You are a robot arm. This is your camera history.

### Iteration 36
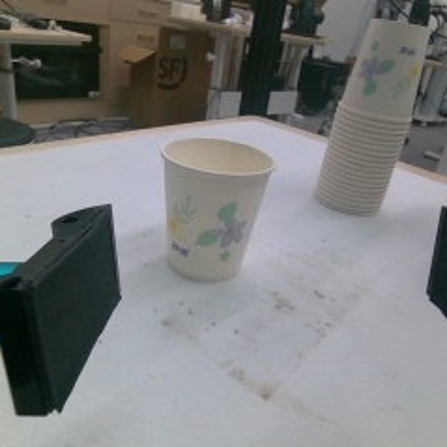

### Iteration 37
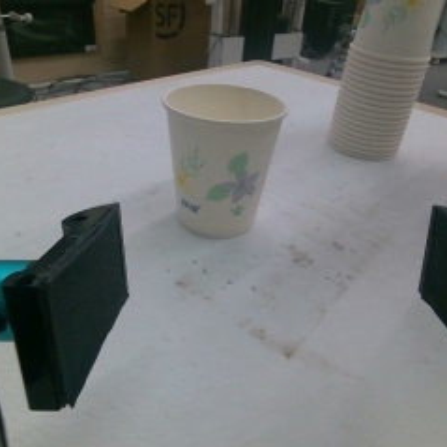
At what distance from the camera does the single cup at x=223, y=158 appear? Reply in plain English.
Roughly 22.4 cm.
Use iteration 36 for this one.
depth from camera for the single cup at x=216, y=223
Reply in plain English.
Looks like 24.8 cm.
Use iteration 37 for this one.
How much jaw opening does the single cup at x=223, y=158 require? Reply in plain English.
5.8 cm or so.
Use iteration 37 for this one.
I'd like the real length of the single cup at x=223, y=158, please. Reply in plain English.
Roughly 10.0 cm.
